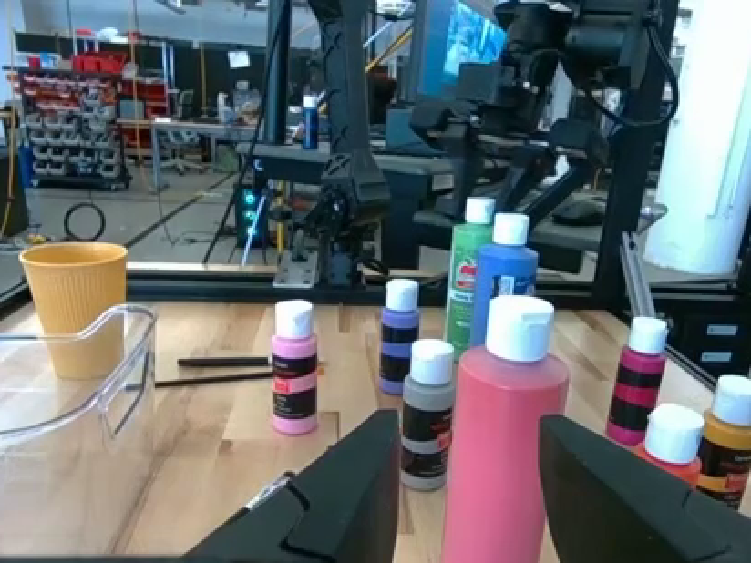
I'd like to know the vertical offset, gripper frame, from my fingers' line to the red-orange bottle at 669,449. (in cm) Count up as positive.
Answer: -10.4
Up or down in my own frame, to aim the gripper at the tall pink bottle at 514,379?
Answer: down
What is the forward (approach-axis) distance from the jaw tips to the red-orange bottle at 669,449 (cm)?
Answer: 16.8
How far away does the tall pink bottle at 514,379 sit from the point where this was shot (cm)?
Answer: 25.2
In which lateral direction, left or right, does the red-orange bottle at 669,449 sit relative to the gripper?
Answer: right
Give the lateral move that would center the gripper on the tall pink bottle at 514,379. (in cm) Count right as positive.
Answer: 3.1
